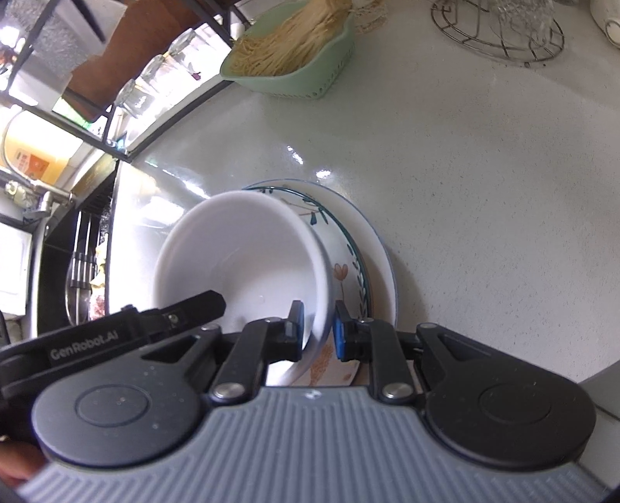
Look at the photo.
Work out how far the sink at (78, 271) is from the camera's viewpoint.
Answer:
The sink at (78, 271) sits about 0.510 meters away.
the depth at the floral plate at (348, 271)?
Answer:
Roughly 0.178 meters.
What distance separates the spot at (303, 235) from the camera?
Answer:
0.132 meters.
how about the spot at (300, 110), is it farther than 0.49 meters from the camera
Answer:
No
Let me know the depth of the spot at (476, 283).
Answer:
About 0.179 meters.
